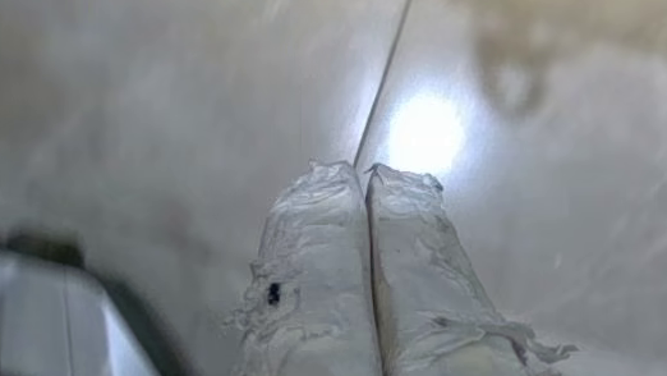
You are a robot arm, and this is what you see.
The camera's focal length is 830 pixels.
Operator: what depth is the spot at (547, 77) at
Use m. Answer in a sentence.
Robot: From the viewpoint of this photo, the spot at (547, 77) is 0.802 meters away.
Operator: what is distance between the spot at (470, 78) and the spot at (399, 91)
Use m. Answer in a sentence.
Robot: The spot at (470, 78) and the spot at (399, 91) sit about 0.068 meters from each other.
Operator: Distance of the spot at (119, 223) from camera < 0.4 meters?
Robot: No
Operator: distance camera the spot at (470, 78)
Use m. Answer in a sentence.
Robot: The spot at (470, 78) lies at roughly 0.803 meters from the camera.
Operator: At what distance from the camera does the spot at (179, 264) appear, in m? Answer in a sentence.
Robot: The camera's distance to the spot at (179, 264) comes out to 0.807 meters.
